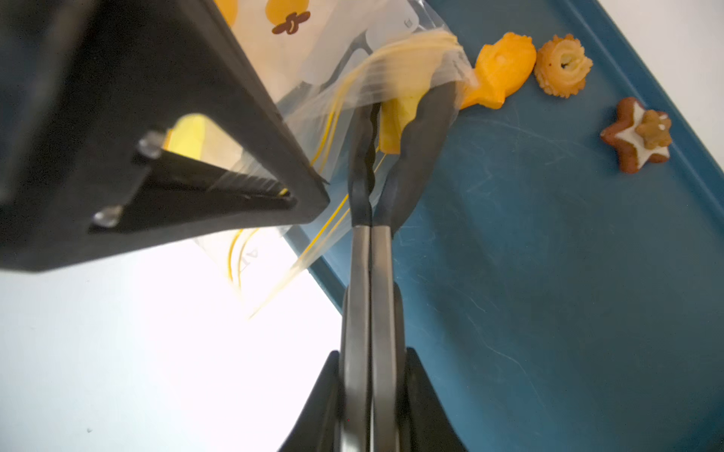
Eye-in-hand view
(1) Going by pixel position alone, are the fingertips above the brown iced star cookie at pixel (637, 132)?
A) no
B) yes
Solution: A)
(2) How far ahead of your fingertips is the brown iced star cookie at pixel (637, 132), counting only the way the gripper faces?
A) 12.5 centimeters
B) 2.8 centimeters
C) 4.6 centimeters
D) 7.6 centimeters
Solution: A)
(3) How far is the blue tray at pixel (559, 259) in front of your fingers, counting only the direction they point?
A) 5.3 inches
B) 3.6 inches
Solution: B)
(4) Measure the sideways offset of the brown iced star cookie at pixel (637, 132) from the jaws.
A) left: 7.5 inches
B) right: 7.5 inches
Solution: B)
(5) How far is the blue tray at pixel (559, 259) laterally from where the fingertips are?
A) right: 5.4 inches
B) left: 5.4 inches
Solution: A)
